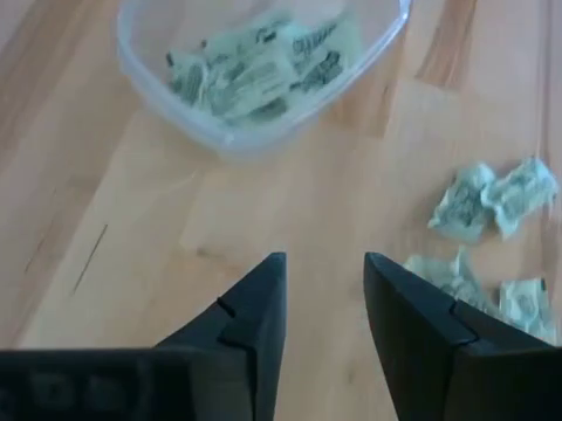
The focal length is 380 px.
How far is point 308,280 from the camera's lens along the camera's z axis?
0.19 meters

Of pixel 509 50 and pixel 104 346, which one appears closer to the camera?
pixel 104 346

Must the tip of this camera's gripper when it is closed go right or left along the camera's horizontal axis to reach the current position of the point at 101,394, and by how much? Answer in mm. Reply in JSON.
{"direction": "left", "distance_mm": 32}

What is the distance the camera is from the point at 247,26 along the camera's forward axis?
0.730ft

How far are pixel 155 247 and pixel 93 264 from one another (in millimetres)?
28

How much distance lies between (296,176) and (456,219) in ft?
0.28

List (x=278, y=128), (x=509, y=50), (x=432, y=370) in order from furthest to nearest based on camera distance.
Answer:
(x=509, y=50)
(x=278, y=128)
(x=432, y=370)

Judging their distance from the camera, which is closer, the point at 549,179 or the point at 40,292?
the point at 40,292

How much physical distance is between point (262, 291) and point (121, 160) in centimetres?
14.4

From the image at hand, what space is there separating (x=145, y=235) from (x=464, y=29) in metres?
0.24

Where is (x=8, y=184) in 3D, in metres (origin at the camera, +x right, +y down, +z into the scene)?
(-0.129, -0.013, 0.185)

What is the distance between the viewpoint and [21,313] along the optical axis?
169 mm

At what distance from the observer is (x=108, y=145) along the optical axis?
0.646ft

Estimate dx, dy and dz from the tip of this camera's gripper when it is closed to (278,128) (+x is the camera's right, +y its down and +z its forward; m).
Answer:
(-0.016, -0.054, 0.059)

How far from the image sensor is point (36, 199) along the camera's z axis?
0.606 ft

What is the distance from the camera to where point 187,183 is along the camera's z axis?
0.20m

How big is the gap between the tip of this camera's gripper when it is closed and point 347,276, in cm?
8.3

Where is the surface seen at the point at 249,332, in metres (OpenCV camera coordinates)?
(-0.005, 0.020, 0.064)

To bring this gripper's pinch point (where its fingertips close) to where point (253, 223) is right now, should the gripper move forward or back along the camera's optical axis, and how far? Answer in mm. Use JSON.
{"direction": "forward", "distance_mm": 83}

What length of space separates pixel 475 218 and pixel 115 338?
0.610ft

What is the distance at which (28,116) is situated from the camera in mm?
197

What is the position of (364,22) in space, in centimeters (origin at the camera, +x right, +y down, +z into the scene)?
(5.3, -12.0, 23.9)

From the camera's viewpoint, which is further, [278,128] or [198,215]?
[198,215]

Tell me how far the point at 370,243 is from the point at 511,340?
134 millimetres

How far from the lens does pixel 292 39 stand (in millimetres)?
201

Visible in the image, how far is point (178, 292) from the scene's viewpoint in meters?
0.18

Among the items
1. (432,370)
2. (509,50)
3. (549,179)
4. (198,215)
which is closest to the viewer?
(432,370)
